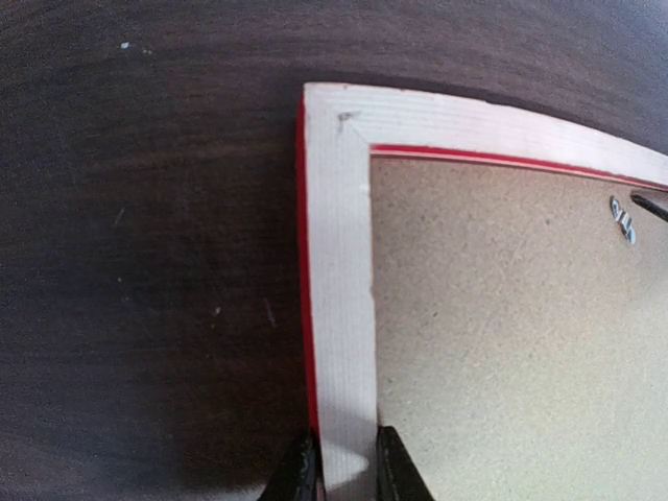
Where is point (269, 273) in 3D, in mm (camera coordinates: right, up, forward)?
(-20, -4, 97)

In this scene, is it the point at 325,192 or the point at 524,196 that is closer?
the point at 325,192

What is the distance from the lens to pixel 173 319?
0.298ft

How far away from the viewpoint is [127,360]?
0.09m

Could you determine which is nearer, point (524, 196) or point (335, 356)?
point (335, 356)

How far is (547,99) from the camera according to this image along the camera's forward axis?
0.12m

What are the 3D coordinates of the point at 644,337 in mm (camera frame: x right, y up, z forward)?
(150, -38, 127)

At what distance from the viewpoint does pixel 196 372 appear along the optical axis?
92 mm

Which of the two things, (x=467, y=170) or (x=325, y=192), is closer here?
(x=325, y=192)

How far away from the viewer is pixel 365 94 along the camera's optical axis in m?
0.08

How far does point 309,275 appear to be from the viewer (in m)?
0.08

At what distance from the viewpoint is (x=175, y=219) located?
9.0 cm

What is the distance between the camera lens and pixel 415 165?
96 mm

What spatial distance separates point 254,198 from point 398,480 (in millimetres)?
80

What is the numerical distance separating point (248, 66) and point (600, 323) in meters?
0.16

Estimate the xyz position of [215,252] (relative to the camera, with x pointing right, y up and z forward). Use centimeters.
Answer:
(-3.5, 0.3, 9.3)

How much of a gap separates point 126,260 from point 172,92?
0.05 metres

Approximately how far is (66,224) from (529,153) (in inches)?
5.59

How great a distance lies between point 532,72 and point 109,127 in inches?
6.27

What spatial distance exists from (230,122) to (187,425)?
0.299 feet

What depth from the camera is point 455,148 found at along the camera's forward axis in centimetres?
8.8
